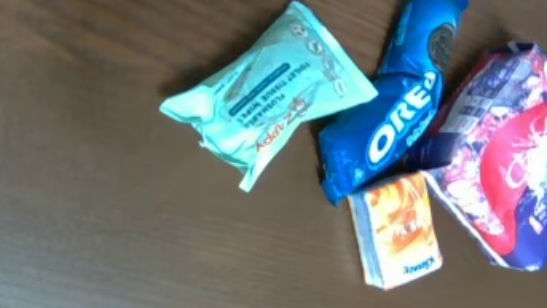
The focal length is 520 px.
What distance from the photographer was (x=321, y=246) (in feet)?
1.253

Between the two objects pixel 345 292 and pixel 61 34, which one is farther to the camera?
pixel 345 292

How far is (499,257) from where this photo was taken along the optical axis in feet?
1.313

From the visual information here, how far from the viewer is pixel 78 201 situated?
0.312 m

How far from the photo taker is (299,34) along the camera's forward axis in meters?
0.343

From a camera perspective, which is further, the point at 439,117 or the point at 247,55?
the point at 439,117

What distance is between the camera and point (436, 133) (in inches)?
15.15

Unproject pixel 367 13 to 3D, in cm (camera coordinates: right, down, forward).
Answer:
(6.8, -10.3, 40.5)

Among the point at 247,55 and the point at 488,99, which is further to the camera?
the point at 488,99

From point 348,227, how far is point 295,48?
139 millimetres

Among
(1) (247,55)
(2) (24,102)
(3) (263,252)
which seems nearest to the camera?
(2) (24,102)

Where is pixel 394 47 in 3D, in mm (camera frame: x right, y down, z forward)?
(85, -75, 390)

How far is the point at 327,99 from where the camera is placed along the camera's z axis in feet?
1.109

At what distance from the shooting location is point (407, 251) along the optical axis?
375 mm

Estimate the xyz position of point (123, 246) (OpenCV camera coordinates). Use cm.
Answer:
(-9.7, 6.0, 32.3)

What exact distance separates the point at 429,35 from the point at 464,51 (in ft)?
0.245

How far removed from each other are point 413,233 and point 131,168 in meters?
0.203

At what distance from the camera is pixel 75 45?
0.316 m

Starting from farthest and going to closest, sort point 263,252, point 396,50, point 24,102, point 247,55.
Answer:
point 396,50 → point 263,252 → point 247,55 → point 24,102

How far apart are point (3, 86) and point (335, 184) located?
0.222 m

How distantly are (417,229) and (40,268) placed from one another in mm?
257

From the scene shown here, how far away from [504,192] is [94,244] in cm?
27.8

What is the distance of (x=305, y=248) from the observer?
0.376m
